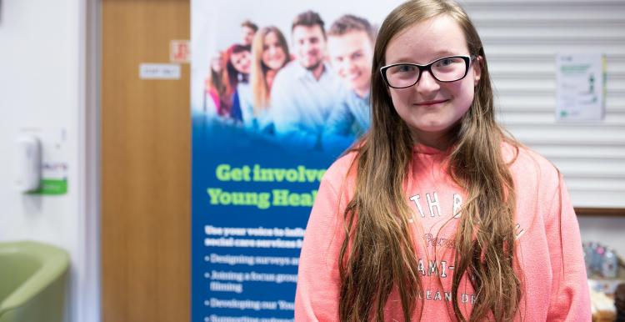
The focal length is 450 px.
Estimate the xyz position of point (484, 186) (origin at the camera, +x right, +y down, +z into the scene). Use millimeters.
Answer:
(441, 65, 1150)

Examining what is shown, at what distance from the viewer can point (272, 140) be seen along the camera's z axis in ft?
8.61

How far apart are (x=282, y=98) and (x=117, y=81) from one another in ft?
4.20

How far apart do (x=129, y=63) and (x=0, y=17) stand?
31.7 inches

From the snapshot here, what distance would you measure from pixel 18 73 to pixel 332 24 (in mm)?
2031

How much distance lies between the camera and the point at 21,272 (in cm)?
270

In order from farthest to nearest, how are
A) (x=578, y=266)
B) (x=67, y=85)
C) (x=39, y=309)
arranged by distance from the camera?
(x=67, y=85) > (x=39, y=309) > (x=578, y=266)

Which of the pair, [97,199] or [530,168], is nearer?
[530,168]

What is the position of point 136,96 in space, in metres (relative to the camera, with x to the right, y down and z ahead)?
(-1.22, -0.45, 3.10)

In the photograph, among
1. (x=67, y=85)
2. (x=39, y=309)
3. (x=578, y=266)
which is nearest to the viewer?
(x=578, y=266)

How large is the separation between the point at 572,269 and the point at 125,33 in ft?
9.80

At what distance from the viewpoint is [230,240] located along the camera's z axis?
2646 mm

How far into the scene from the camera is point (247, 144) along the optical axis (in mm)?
2635

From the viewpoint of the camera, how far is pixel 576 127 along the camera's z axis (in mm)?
2998

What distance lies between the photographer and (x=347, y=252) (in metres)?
1.16

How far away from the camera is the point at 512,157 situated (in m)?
1.20

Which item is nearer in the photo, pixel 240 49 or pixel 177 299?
pixel 240 49

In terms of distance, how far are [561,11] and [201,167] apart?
2.53 metres

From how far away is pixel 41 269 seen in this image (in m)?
2.58

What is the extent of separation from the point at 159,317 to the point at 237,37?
2.02 meters

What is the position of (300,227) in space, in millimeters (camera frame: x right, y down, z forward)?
(-71, 389, 2639)

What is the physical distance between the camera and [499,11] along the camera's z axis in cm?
298

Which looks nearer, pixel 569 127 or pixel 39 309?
pixel 39 309
